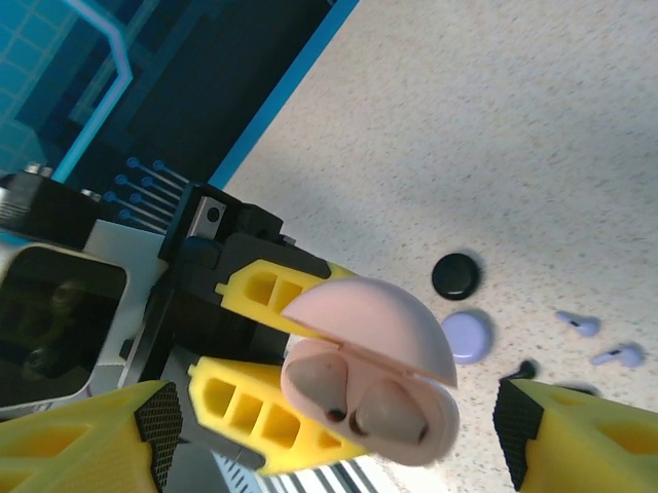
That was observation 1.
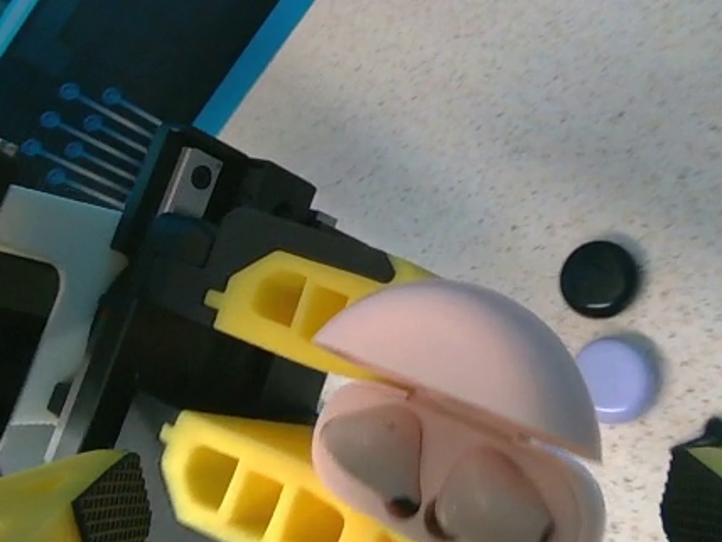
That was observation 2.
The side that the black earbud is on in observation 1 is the right.
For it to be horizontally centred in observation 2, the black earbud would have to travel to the left.
